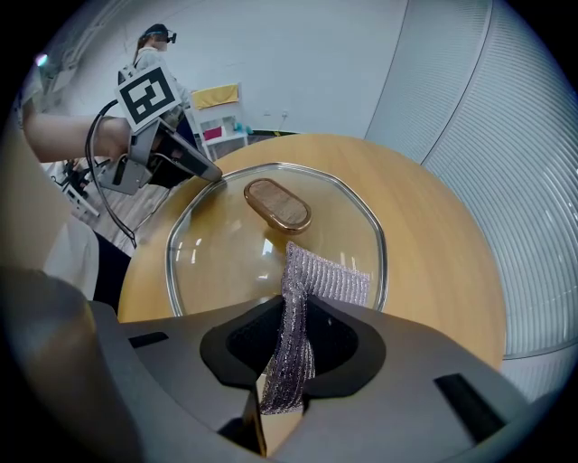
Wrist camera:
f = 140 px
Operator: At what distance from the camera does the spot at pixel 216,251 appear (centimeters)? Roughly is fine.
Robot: 16cm.
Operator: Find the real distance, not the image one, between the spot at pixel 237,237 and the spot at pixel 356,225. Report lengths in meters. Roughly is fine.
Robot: 0.17m.
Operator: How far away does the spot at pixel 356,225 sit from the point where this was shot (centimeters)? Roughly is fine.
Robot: 20cm.
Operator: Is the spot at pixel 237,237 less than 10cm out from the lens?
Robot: No.
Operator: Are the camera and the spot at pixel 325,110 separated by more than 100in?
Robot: No.
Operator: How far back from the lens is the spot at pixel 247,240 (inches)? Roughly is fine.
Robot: 7in.
